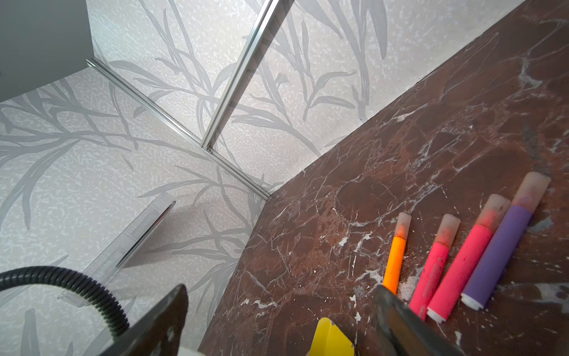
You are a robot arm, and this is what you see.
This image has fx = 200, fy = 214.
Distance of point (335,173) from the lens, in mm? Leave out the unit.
558
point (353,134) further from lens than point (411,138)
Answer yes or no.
yes
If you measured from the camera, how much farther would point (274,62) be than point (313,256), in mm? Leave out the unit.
198
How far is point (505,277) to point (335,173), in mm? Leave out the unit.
396
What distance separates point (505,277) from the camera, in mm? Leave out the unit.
176
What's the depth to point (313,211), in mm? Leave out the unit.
527
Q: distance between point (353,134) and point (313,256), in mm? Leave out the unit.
372
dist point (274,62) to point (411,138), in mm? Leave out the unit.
439
